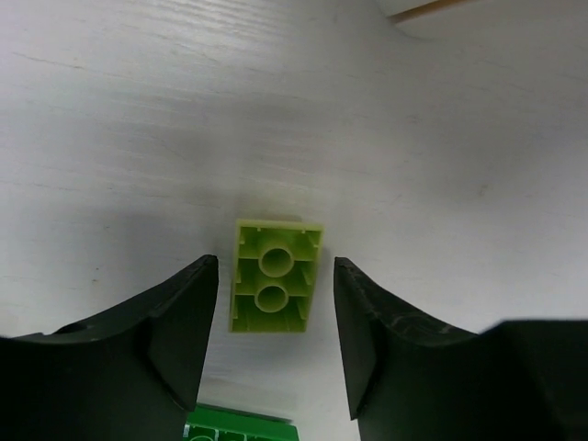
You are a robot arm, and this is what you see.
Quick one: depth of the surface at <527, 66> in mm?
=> 143 mm.
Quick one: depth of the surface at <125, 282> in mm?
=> 151 mm.
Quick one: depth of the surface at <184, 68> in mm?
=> 124 mm.
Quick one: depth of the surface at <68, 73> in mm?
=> 119 mm.
